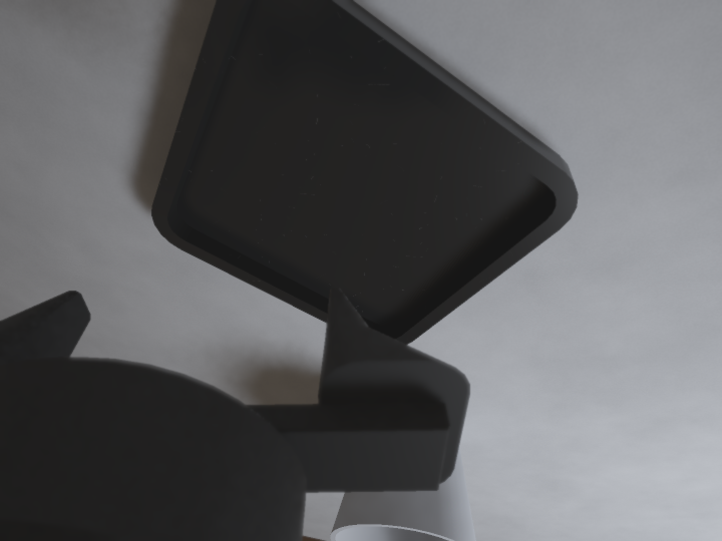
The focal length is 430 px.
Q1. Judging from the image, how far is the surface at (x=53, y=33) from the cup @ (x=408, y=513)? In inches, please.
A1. 10.2 in.

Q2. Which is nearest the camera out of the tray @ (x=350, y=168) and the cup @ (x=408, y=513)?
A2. The tray.

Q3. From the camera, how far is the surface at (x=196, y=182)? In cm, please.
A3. 18.6 cm.

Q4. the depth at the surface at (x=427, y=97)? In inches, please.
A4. 5.4 in.

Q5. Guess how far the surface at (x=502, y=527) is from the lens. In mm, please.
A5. 422 mm.

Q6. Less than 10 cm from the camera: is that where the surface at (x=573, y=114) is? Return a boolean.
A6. False

